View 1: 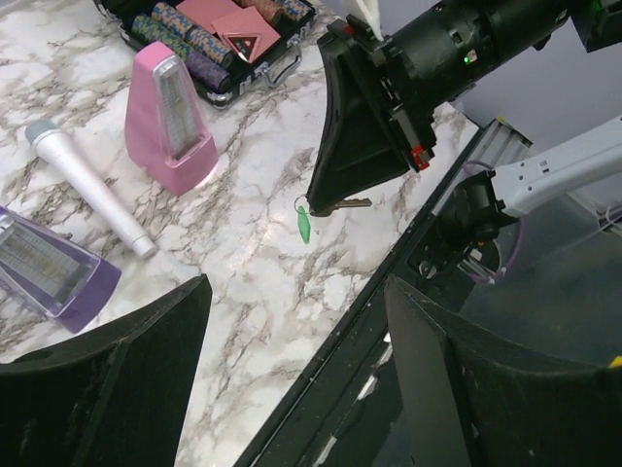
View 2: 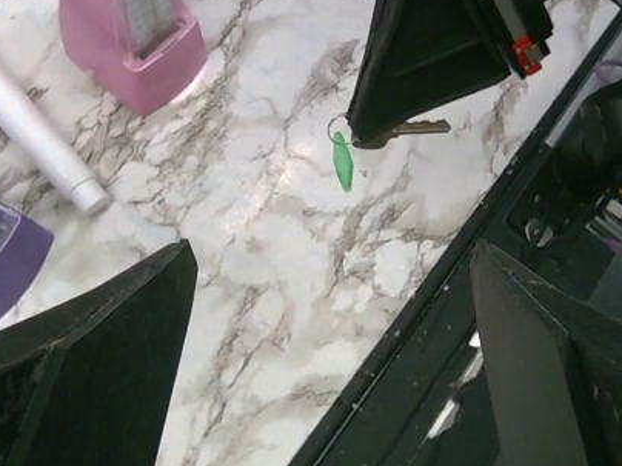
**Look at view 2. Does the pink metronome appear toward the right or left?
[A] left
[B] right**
[A] left

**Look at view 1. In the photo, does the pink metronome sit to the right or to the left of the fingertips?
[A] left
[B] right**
[A] left

